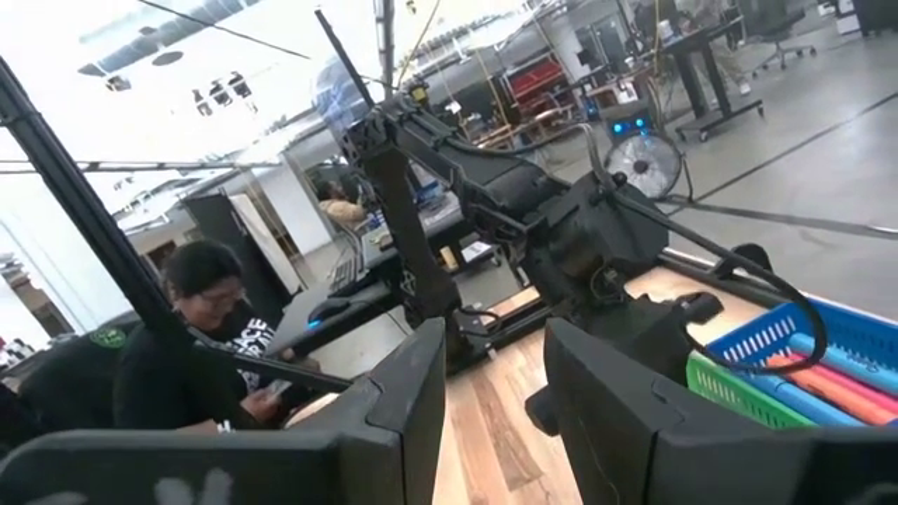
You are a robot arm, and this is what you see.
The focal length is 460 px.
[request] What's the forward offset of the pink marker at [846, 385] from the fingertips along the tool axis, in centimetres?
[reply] I'd say 20.9 cm.
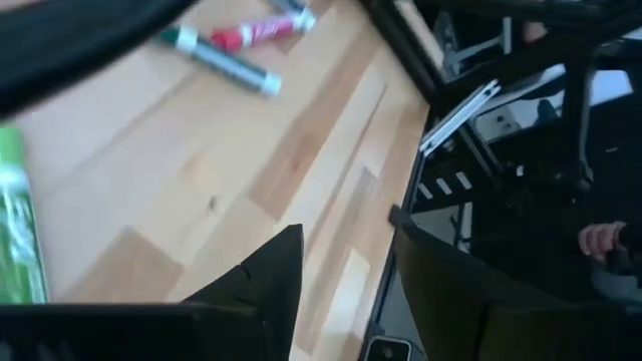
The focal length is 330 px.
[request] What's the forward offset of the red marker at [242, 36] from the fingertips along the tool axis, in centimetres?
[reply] I'd say 21.8 cm.
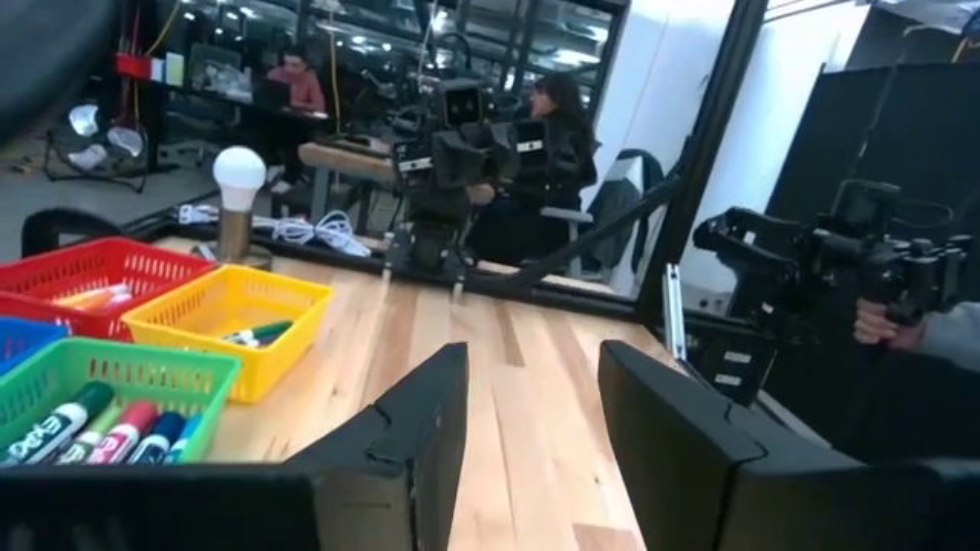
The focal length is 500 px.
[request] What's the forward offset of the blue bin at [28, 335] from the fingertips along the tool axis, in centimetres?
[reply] I'd say 19.7 cm.
